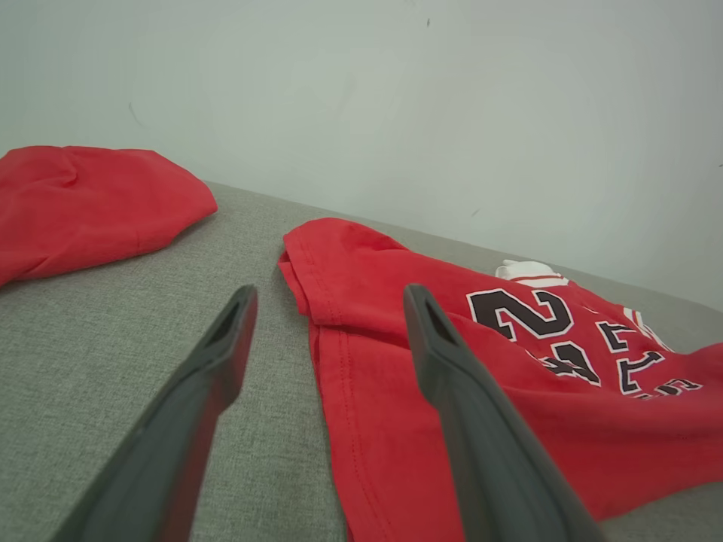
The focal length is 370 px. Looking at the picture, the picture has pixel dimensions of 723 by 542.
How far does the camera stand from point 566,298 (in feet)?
1.033

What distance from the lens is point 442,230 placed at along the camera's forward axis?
0.642 metres

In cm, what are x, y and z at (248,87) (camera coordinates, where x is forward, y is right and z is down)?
(50.3, -16.0, -26.2)

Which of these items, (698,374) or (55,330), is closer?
(55,330)

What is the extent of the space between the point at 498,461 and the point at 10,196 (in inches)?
13.00

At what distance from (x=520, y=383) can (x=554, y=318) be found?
8.0 cm

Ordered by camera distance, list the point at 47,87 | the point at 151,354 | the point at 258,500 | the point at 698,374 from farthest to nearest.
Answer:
the point at 47,87, the point at 698,374, the point at 151,354, the point at 258,500

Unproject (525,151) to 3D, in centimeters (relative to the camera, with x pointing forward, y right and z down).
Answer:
(58.9, 25.2, -18.5)

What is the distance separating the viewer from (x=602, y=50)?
526 mm

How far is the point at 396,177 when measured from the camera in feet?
1.930

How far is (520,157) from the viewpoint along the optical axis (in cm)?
59.3

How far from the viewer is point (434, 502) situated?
173 mm

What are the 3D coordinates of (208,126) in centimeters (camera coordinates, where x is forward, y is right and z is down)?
(52.2, -22.8, -21.7)

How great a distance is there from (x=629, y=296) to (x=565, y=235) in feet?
0.661

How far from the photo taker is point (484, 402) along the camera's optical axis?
0.071 metres

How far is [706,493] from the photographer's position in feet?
0.746

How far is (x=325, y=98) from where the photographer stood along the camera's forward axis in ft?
1.710

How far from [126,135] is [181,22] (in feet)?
0.605

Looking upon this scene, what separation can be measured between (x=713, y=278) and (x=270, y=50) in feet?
2.926

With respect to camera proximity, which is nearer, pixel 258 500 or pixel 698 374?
pixel 258 500

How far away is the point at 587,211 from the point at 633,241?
0.382ft

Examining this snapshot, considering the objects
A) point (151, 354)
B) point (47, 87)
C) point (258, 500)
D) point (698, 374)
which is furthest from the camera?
point (47, 87)
